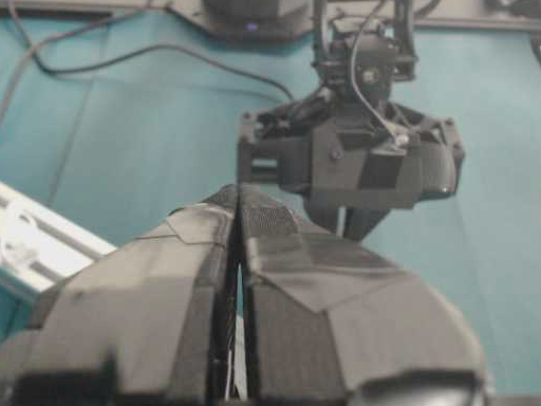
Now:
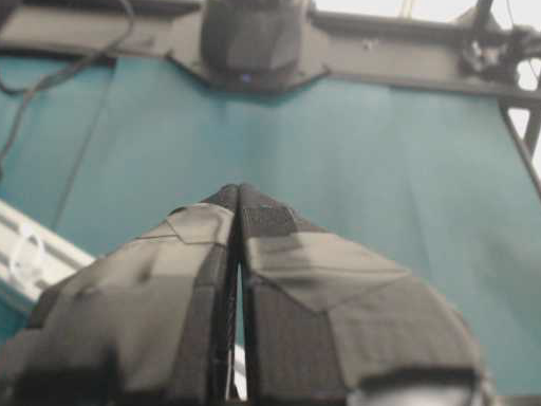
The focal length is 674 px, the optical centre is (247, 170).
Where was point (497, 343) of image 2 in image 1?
[539, 306]
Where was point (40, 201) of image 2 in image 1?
[35, 174]
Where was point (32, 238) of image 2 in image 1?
[23, 216]
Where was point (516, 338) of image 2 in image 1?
out of view
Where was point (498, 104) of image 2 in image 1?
[529, 40]
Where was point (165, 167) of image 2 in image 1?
[168, 129]
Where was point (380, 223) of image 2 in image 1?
hidden
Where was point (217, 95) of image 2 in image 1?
[222, 48]
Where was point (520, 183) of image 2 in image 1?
out of view
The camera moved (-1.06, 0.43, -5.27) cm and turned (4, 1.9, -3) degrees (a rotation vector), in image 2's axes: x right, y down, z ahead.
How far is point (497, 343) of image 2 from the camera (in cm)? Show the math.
In image 1: (539, 306)
Lens distortion: small
With the camera's turn undone = (539, 306) rotated by (-4, -1.9, 3) degrees = (509, 368)
Shift in y = 368 - 343 = 25 px
Pixels from centre = 368 - 170 = 198 px
Depth = (focal length * move down - pixels from centre * move ahead) / shift = (674 * 0.43 - 198 * (-5.27)) / 25 = (289.82 - (-1043.46)) / 25 = 1333.28 / 25 = 53.3 cm
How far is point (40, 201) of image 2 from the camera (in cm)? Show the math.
In image 1: (35, 174)
Lens distortion: small
With the camera's turn undone = (35, 174) rotated by (-4, -1.9, 3) degrees = (8, 210)
Shift in x = 8 - 40 = -32 px
Pixels from centre = 8 - 247 = -239 px
Depth = (focal length * move right - pixels from centre * move ahead) / shift = (674 * (-1.06) - (-239) * (-5.27)) / (-32) = (-714.44 - 1259.53) / (-32) = -1973.97 / (-32) = 61.7 cm
